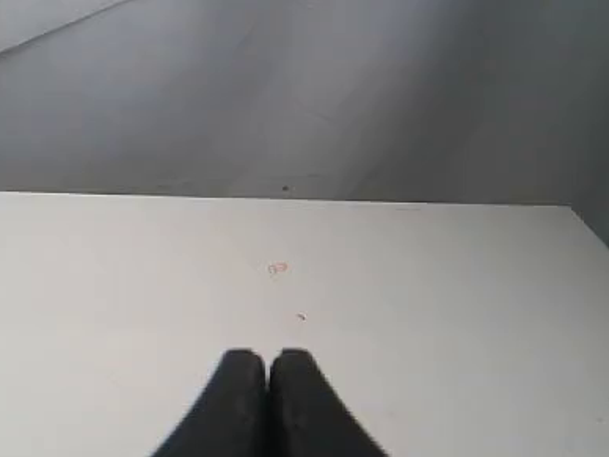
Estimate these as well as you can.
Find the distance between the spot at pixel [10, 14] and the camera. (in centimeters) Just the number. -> 71.0
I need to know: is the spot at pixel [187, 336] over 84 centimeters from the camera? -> no
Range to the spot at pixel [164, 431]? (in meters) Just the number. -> 0.400
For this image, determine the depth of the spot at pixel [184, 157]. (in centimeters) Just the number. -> 80.2
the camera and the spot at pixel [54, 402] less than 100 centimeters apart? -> yes
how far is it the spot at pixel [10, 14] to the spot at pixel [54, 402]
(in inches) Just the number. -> 17.3
